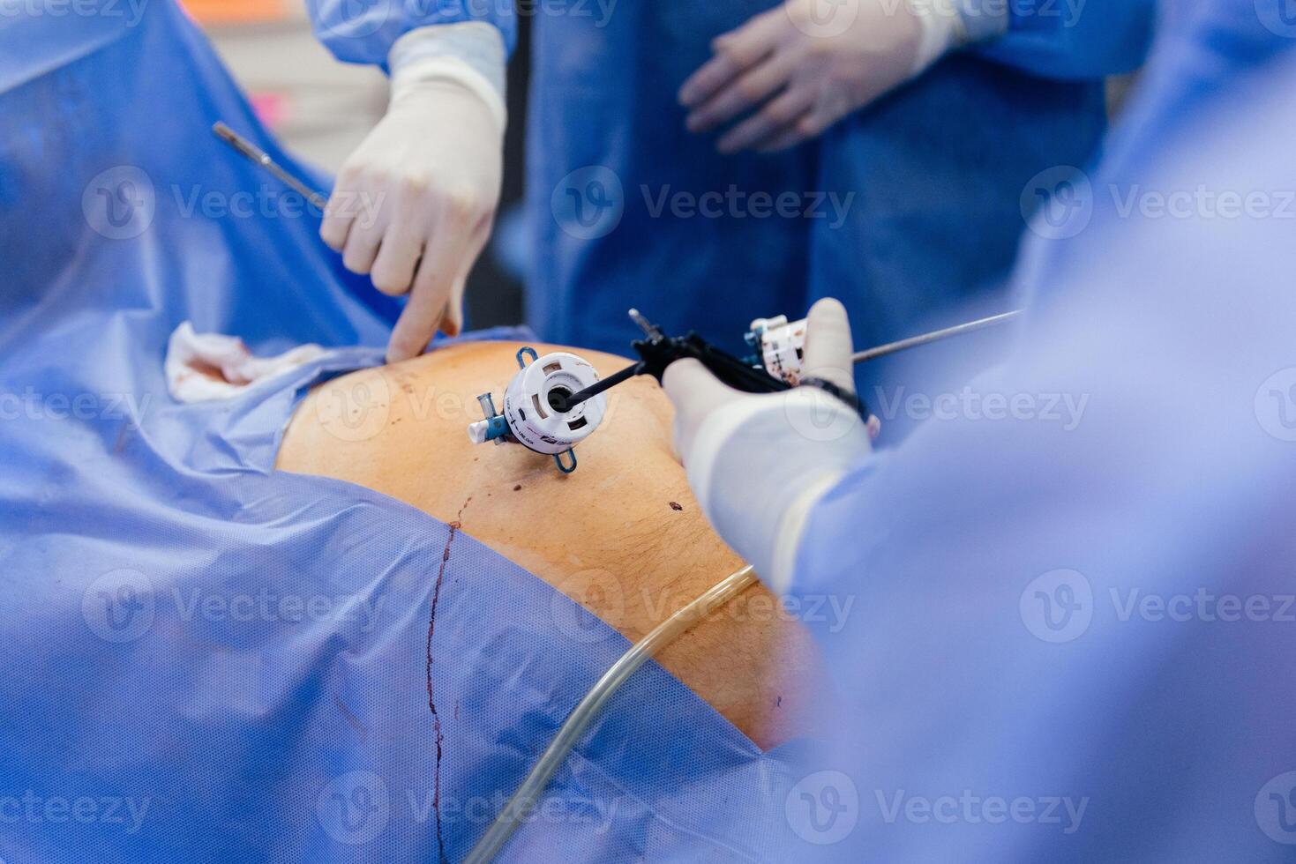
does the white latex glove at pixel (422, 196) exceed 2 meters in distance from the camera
nope
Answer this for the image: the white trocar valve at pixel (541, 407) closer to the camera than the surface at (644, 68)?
yep
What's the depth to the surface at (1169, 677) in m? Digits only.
0.559
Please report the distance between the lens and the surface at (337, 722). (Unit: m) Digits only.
0.698
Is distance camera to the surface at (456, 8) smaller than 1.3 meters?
yep
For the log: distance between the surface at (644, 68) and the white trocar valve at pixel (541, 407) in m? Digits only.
0.407
